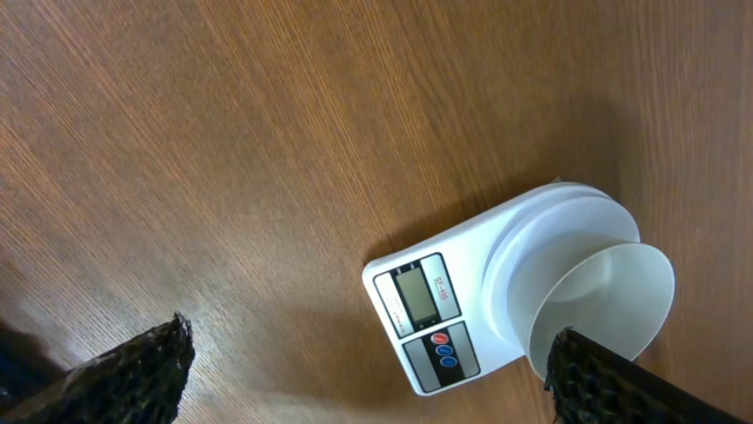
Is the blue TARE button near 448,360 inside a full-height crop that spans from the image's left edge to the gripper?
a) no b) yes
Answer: a)
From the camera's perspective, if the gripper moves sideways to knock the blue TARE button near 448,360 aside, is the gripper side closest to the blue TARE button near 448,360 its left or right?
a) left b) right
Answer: b)
